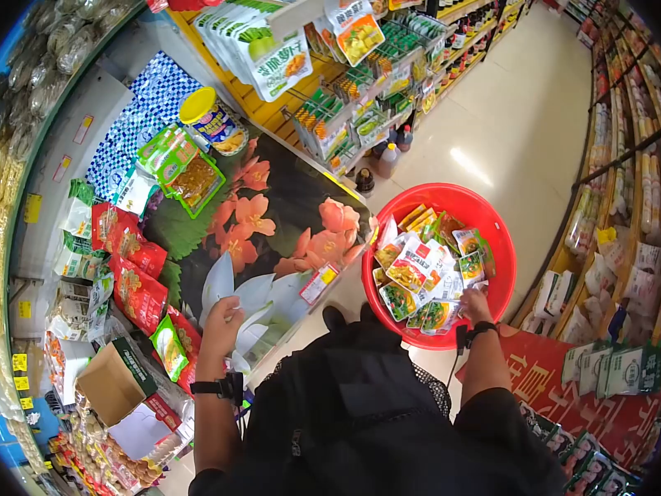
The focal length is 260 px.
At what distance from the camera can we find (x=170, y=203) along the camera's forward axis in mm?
638

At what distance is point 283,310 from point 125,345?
1.584 feet

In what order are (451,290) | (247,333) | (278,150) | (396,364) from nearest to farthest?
1. (396,364)
2. (247,333)
3. (278,150)
4. (451,290)

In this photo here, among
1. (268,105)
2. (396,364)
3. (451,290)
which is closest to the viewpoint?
(396,364)

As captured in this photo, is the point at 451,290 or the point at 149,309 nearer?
the point at 149,309

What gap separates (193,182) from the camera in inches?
24.21

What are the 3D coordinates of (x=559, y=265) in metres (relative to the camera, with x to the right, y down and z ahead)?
(1.436, 0.106, 1.103)

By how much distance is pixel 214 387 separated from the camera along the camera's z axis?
35.9 centimetres

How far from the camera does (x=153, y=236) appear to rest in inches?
25.36

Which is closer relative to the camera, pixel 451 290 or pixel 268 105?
pixel 268 105

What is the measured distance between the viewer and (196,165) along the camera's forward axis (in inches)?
23.74

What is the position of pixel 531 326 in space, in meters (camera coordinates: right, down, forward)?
(1.100, 0.428, 1.015)

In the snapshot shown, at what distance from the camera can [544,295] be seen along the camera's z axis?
3.297ft

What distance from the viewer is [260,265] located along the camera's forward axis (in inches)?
22.34

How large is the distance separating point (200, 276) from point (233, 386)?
11.75 inches

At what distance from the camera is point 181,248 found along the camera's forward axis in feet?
2.009

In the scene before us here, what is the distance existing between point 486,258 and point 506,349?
2.027ft

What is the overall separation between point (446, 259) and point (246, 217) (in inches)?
24.41

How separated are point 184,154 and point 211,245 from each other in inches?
10.97

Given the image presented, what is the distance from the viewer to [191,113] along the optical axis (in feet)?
1.470

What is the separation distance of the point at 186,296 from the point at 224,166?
36.6cm

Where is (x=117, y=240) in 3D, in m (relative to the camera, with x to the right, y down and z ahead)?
(-0.683, -0.026, 0.603)
